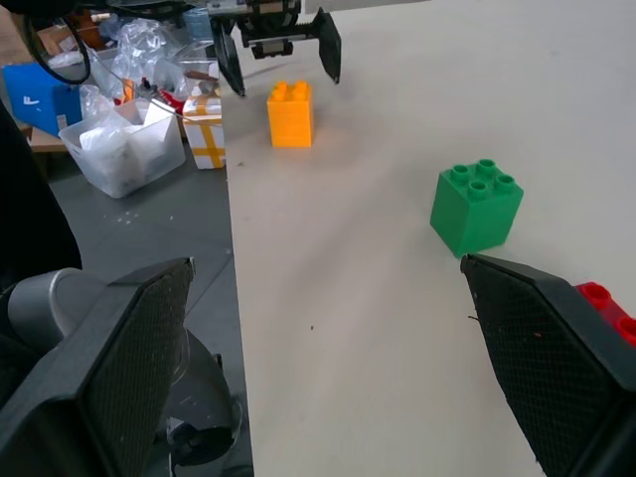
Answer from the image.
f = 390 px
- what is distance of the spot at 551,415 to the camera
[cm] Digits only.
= 6.8
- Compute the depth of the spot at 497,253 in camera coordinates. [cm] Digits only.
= 21.7
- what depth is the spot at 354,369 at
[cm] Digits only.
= 17.1
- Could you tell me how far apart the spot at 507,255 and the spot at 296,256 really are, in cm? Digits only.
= 11.6
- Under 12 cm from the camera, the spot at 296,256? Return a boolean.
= False
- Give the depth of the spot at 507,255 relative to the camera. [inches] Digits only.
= 8.4
